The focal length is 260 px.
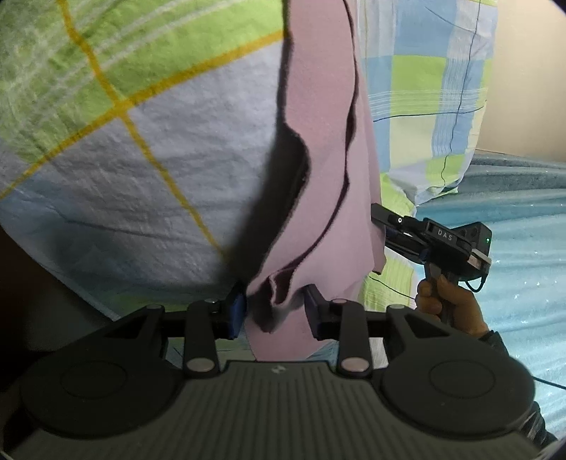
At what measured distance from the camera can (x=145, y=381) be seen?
47 millimetres

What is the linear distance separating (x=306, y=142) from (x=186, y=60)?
5.1cm

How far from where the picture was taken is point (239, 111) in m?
0.078

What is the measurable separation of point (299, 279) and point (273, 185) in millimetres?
56

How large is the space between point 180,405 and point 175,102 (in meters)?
0.081

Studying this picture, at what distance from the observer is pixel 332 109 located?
96mm

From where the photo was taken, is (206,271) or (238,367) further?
(206,271)

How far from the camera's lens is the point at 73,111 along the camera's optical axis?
0.063 m

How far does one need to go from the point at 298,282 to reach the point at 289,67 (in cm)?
10.3

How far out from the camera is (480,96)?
0.482m

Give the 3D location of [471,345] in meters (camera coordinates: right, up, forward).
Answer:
(0.055, -0.034, 0.055)

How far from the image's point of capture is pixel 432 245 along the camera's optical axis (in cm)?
25.6

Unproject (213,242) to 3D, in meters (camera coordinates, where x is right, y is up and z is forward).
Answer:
(-0.031, -0.008, 0.121)

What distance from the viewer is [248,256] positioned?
0.134 meters

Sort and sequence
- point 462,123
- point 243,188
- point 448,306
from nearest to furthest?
point 243,188 < point 448,306 < point 462,123

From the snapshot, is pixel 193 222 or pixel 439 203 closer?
pixel 193 222

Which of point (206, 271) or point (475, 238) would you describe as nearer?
point (206, 271)

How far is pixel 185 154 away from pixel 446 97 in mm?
680

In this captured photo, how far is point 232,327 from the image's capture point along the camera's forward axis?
9.5 cm

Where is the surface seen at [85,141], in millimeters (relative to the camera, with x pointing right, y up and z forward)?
(-71, 31, 73)

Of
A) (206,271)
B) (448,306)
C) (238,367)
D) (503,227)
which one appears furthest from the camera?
(503,227)

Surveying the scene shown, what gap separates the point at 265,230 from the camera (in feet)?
0.412
